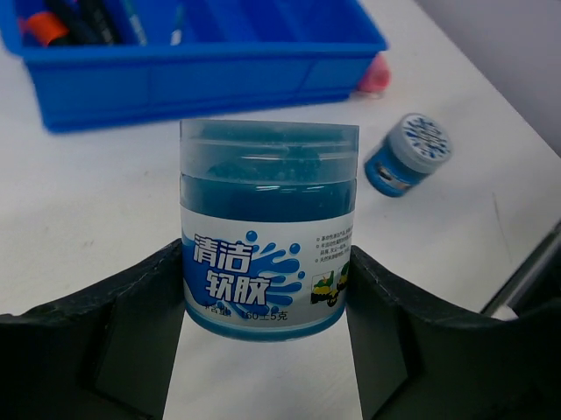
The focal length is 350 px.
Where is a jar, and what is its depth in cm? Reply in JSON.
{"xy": [269, 187], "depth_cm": 9.9}
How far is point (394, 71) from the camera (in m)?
0.51
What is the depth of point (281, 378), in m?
0.26
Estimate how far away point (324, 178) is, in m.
0.10
